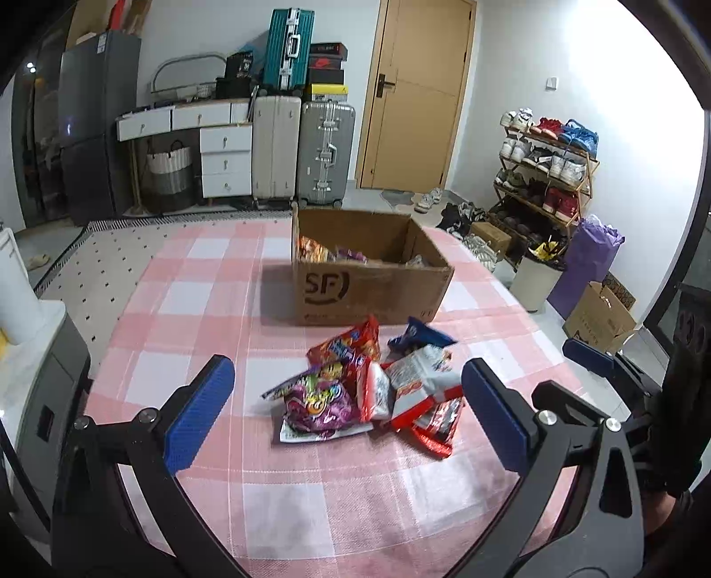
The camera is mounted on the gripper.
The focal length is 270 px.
**Pixel 193,104 or pixel 397,505, which one's closer? Tell me briefly.**
Pixel 397,505, by the look of it.

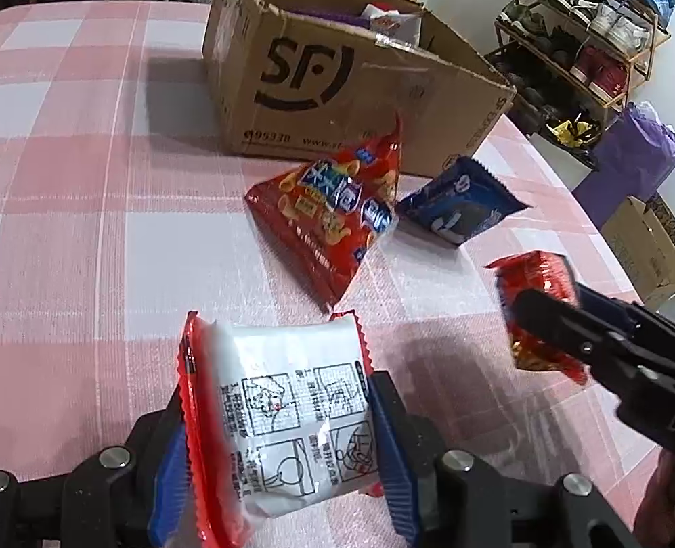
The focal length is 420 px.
**Pixel 371,532 or pixel 231,199, which one's closer? Tell me briefly.**
Pixel 371,532, by the look of it.

